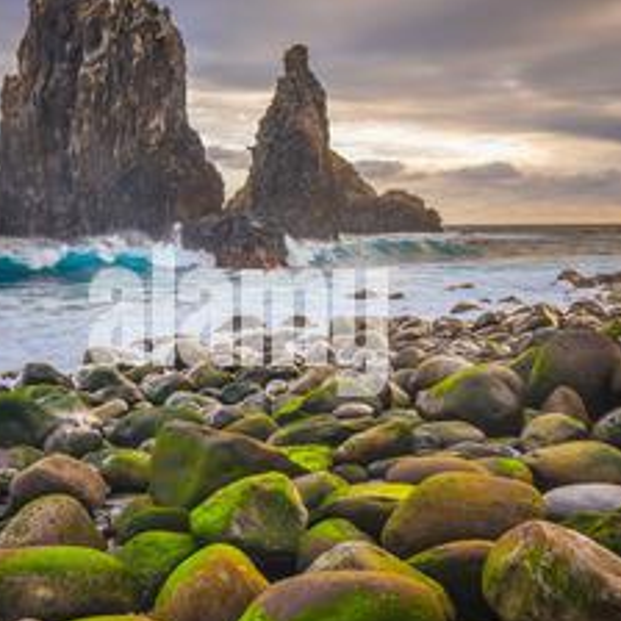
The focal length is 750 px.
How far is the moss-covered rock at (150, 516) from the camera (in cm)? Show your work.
Endpoints: (113, 522), (188, 510)
Physical size ≈ 38.3 cm
Size in pixels = √((188 − 113)² + (522 − 510)²) = 76 px
Distance = focal length × physical size ÷ size in pixels = 750 × 38.3 ÷ 76 = 378.0 cm
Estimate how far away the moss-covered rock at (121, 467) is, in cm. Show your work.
Endpoints: (99, 469), (150, 469)
Physical size ≈ 32.2 cm
Size in pixels = 150 − 99 = 51 px
Distance = focal length × physical size ÷ size in pixels = 750 × 32.2 ÷ 51 = 473.5 cm
